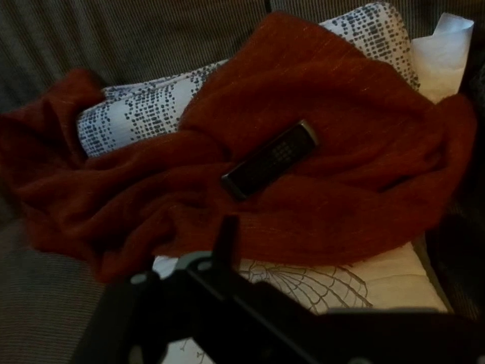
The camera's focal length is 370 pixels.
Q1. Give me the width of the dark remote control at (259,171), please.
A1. 5.1 cm.

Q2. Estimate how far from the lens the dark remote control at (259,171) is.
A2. 55.8 cm.

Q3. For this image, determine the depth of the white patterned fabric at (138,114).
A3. 59.7 cm.

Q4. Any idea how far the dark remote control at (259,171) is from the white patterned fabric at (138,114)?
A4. 22.1 cm.

